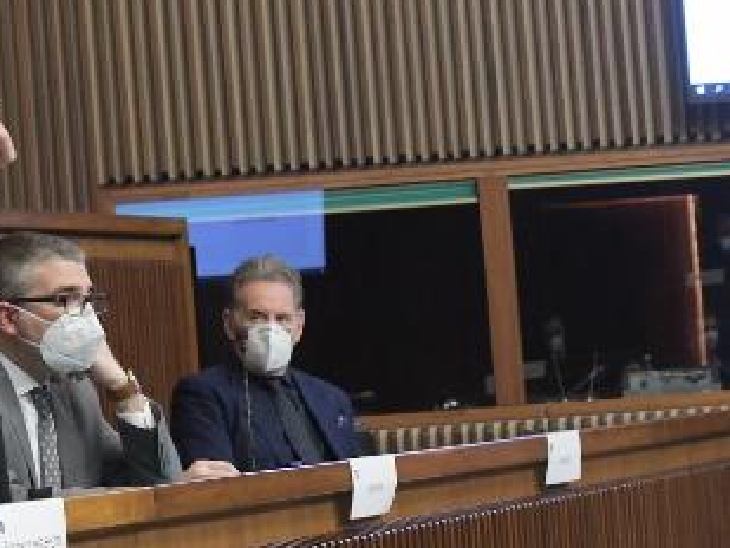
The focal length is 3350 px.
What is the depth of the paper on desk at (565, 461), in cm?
577.8
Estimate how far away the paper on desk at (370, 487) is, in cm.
484.8
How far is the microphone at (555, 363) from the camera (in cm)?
1134.5
